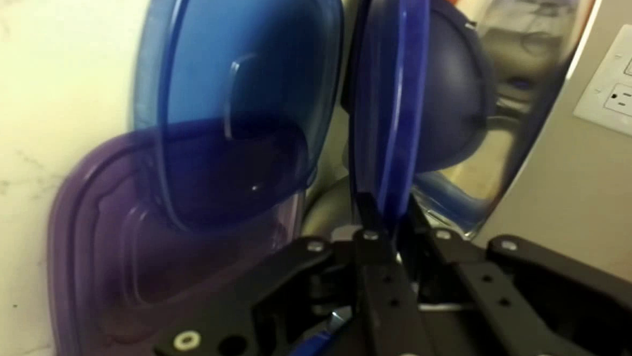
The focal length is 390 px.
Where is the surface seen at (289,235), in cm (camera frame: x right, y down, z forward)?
(-2.6, 5.5, 37.2)

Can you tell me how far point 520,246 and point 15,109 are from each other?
0.608 feet

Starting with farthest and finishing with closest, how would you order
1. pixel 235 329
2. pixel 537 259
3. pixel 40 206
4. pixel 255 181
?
1. pixel 255 181
2. pixel 40 206
3. pixel 537 259
4. pixel 235 329

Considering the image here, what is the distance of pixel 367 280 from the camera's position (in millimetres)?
98

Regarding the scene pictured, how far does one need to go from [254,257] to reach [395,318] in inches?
10.21

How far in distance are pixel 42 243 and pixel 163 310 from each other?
0.313 feet

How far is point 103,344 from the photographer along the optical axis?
229 mm

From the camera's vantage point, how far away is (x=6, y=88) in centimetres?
14.5

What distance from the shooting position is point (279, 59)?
0.271 metres

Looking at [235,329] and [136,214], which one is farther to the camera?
[136,214]

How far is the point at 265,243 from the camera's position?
0.341 metres

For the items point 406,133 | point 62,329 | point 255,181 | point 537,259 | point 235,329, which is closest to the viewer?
point 235,329

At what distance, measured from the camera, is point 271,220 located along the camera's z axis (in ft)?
1.100

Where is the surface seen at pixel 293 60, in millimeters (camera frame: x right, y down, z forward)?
(-16, -84, 286)

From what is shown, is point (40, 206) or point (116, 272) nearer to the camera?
point (40, 206)

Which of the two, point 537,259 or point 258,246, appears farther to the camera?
point 258,246

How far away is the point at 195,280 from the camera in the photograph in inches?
10.87

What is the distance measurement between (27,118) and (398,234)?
0.502 feet

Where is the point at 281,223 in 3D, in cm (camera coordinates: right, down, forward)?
(-3.1, 4.0, 35.1)

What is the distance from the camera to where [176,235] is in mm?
247

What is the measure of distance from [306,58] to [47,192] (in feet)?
0.633

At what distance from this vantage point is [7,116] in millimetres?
150
